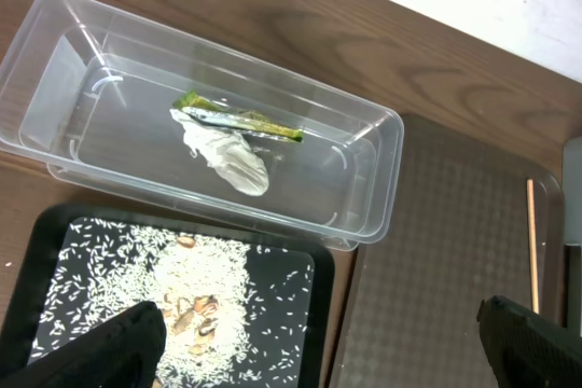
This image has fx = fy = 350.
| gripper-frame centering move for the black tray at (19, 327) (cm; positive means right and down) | (-25.7, 16.2) |
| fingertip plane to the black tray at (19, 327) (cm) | 14.6 |
